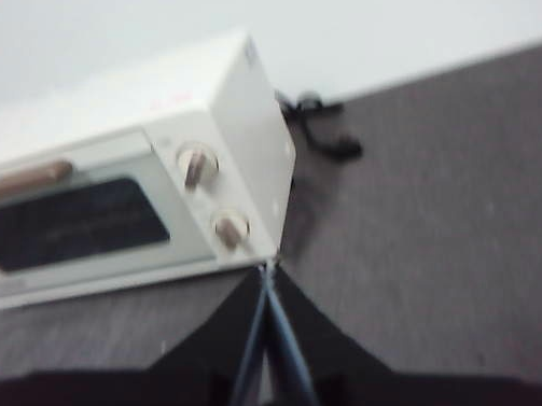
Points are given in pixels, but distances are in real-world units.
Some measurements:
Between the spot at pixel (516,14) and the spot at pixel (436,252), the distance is forty-five centimetres.
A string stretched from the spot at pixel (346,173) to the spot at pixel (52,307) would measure thirty-nine centimetres.
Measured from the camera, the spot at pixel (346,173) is sixty-one centimetres away.
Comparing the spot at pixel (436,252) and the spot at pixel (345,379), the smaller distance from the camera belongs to the spot at pixel (345,379).
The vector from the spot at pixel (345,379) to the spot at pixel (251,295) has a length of five centimetres.
